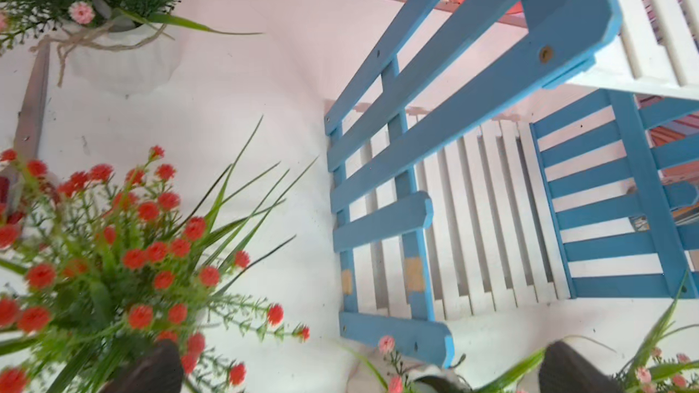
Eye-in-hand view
Query: Robot, how far forward along the approach axis is the rack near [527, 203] from your fingertips? Measure in millimeters. Use a full sentence.
Result: Depth-wise, along the approach, the rack lies in front of the fingers by 319 mm.
Query: Give the lateral move that would center the gripper on the rack. Measure in millimeters. Use a full sentence.
Result: The side offset from the fingertips to the rack works out to 214 mm to the right.
